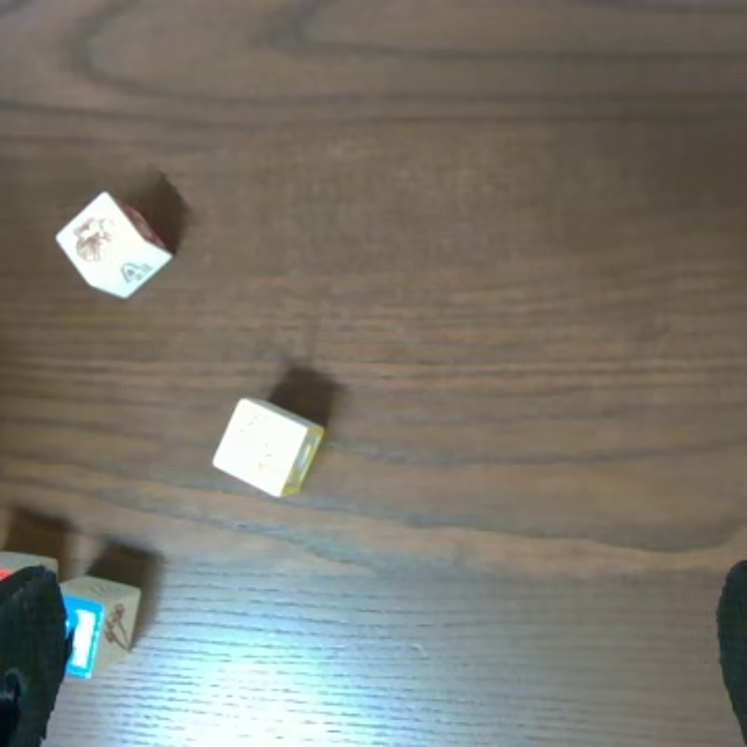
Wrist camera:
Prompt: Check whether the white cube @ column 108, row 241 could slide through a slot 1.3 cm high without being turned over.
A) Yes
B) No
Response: B

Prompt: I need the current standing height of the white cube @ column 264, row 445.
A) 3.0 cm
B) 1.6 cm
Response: A

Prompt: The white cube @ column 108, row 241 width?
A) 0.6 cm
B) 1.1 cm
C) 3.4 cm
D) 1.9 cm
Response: C

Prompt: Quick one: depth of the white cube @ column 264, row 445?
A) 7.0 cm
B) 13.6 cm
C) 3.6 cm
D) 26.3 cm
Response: D

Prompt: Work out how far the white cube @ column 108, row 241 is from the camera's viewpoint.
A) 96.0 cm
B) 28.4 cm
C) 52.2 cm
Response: B

